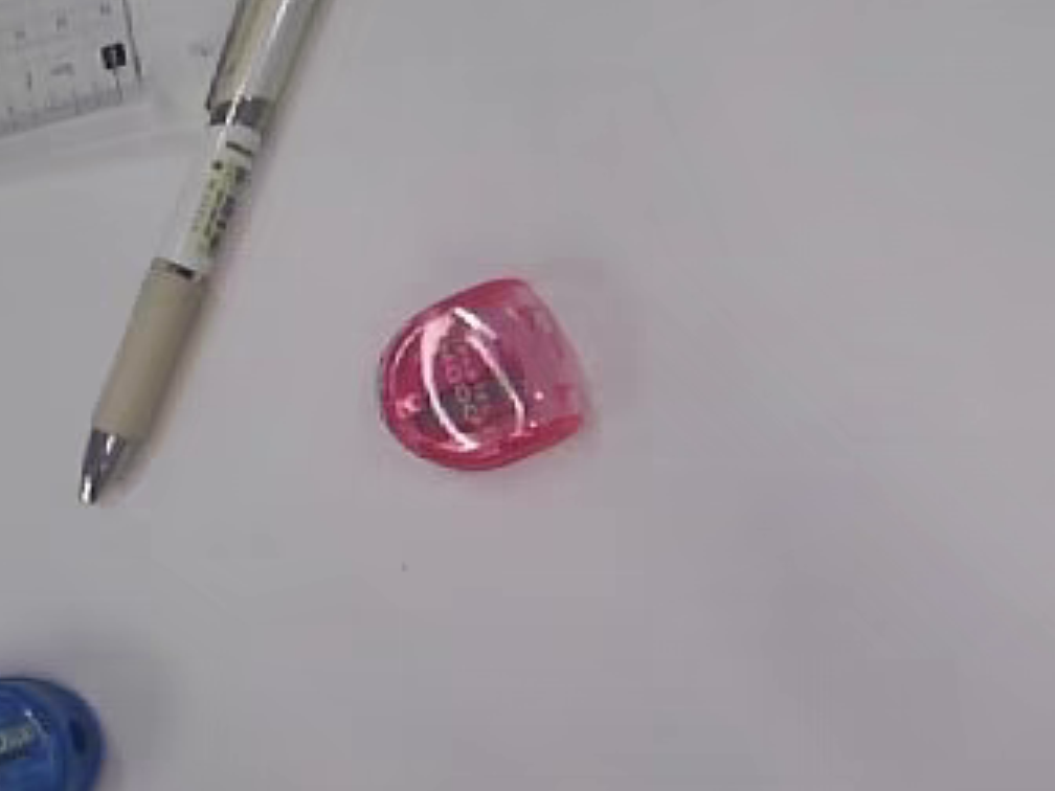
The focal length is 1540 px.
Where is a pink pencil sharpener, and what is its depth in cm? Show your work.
Position in the image: (481, 375)
Edge pixels: (390, 427), (567, 338)
Size in the image = sqrt((567 - 390)**2 + (427 - 338)**2) = 198 px
True size ~ 4.2 cm
Depth = focal length * true size / size in the image = 1540 * 4.2 / 198 = 32.7 cm
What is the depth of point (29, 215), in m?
0.35
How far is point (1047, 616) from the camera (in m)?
0.33
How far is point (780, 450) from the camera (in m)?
0.34
